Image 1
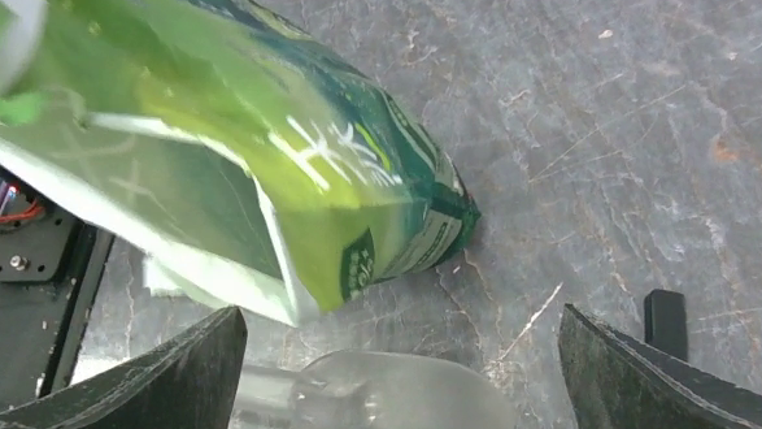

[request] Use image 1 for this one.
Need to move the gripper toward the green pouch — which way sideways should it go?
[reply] left
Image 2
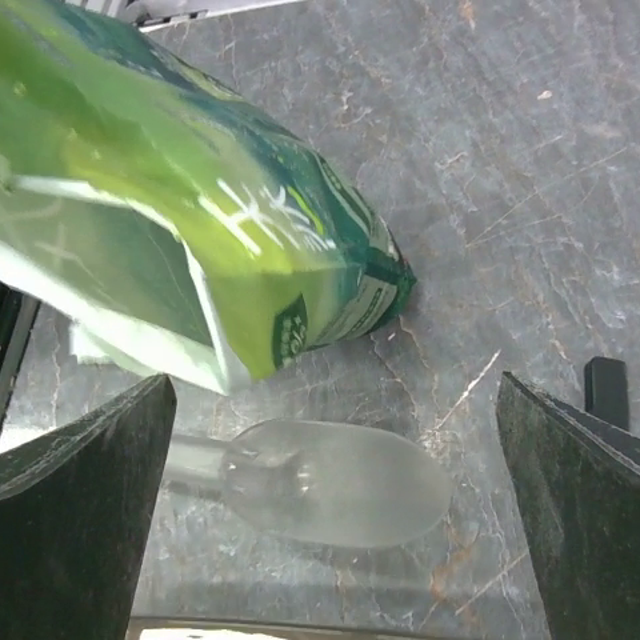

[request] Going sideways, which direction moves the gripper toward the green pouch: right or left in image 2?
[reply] left
